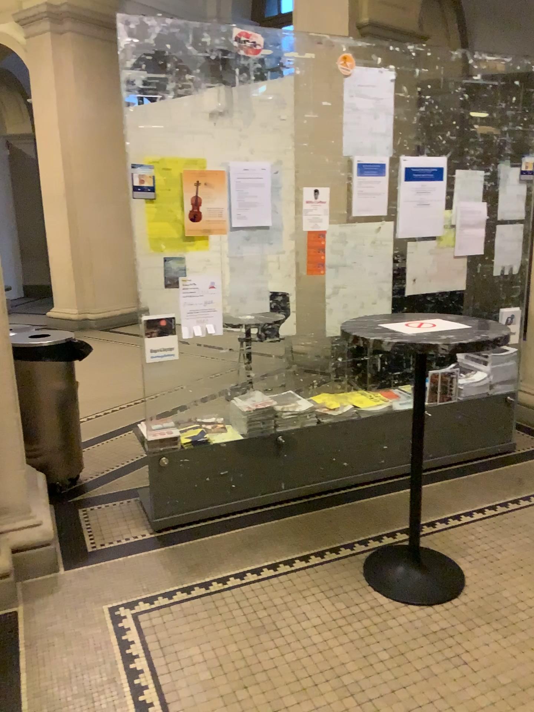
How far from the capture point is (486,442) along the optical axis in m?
3.81

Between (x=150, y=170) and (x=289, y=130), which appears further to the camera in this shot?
(x=289, y=130)

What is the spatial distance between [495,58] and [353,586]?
112 inches

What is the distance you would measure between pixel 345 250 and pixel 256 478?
1318 millimetres

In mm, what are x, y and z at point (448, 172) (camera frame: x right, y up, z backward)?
(1014, 979, -3285)

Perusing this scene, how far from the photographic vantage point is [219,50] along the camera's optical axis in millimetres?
2662

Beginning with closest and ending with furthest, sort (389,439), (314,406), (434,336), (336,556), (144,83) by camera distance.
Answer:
1. (434,336)
2. (144,83)
3. (336,556)
4. (314,406)
5. (389,439)

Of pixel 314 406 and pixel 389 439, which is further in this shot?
pixel 389 439

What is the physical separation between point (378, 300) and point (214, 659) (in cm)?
200

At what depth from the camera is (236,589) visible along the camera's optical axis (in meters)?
2.51

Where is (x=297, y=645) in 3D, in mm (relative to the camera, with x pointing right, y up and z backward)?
(118, -1101, -2184)

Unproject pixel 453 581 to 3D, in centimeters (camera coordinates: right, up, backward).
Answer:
(80, -99, -251)

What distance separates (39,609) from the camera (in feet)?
7.84

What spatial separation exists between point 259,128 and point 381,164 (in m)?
0.71

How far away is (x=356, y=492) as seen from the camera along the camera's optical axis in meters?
3.36

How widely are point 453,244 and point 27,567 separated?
9.08 ft

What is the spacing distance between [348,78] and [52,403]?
2.35m

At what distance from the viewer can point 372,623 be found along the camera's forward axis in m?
2.29

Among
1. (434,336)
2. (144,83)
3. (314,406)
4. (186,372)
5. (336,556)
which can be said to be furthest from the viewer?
(314,406)

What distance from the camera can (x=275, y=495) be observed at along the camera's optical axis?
327cm

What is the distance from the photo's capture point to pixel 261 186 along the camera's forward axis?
286 centimetres

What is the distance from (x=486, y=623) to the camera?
7.49ft
